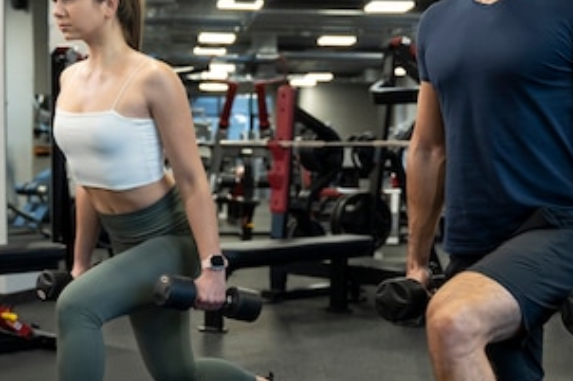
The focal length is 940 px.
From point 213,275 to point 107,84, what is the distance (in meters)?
0.52

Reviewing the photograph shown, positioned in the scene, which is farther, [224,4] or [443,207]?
[224,4]

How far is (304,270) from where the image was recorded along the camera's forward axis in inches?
225

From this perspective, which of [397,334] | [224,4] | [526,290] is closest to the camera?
[526,290]

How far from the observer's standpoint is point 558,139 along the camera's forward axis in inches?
68.8

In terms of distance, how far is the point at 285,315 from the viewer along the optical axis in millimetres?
5079

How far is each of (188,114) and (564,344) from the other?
8.71ft

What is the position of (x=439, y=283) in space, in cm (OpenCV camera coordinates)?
(32, 20, 198)

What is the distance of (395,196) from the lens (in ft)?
29.9

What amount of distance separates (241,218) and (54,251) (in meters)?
4.44

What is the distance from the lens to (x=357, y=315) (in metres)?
5.09

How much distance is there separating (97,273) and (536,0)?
3.75ft

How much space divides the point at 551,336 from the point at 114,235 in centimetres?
276

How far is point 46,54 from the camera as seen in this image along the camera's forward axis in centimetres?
1181

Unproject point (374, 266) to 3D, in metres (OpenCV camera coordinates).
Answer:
(0.50, 0.43, 5.34)

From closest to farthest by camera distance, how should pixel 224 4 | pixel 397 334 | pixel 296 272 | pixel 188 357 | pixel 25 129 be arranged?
pixel 188 357 → pixel 397 334 → pixel 296 272 → pixel 25 129 → pixel 224 4

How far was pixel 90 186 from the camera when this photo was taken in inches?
90.8

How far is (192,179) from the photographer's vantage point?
2240mm

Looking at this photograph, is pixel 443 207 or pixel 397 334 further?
pixel 397 334

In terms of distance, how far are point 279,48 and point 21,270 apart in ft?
53.5

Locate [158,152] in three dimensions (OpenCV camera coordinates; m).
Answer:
(-0.30, -0.09, 2.27)

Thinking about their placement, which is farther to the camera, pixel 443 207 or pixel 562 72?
pixel 443 207

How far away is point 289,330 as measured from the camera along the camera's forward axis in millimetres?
4627
